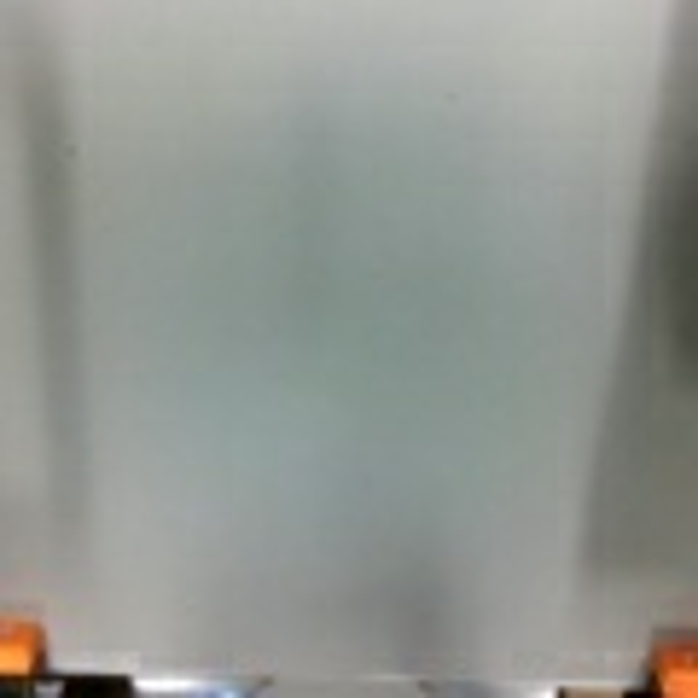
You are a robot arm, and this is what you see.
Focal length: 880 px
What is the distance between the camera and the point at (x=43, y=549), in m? The depth is 0.364 m.
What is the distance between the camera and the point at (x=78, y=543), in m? The depth is 0.362 m.
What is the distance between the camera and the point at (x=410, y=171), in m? The depth is 0.302 m.
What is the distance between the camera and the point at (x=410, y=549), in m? The depth is 0.360 m.
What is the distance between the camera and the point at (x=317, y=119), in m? The depth is 0.297 m.
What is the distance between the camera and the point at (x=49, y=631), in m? The depth is 0.379 m.
